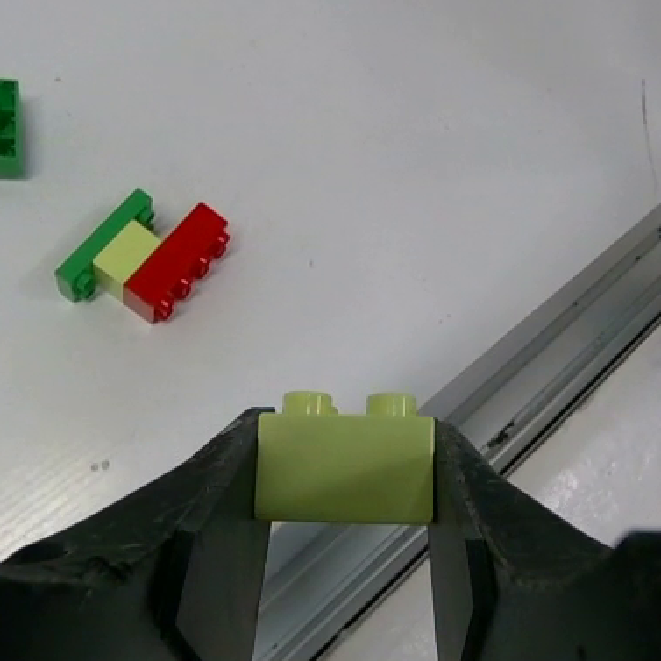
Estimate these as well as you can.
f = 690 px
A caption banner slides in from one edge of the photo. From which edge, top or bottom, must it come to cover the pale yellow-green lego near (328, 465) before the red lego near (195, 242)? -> bottom
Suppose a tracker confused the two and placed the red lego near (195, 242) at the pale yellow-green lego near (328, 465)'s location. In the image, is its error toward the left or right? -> right
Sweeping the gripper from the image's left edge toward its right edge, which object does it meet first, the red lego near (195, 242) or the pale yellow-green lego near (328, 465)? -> the red lego
